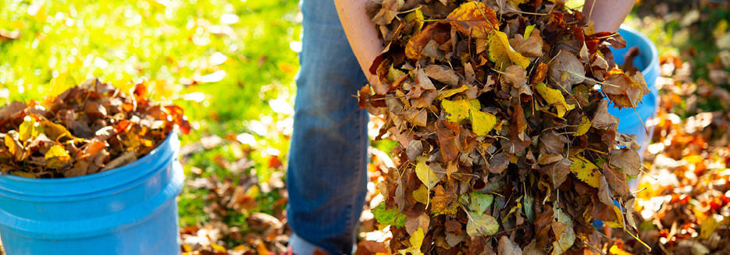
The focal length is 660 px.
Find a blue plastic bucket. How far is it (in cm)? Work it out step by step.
Location: (649, 99)
Endpoints: (635, 189), (639, 32)
Size in the image = √((639 − 635)² + (189 − 32)²) = 157 px
Physical size ≈ 32.1 cm
Depth = focal length × physical size / size in the image = 660 × 32.1 / 157 = 134.9 cm
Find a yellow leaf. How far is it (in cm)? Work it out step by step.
Location: (469, 115)
Endpoints: (441, 101), (493, 125)
Size in the image = √((493 − 441)² + (125 − 101)²) = 57 px
Physical size ≈ 7.9 cm
Depth = focal length × physical size / size in the image = 660 × 7.9 / 57 = 91.5 cm
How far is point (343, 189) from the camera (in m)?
1.41
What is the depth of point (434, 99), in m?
0.93
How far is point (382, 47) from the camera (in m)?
1.04
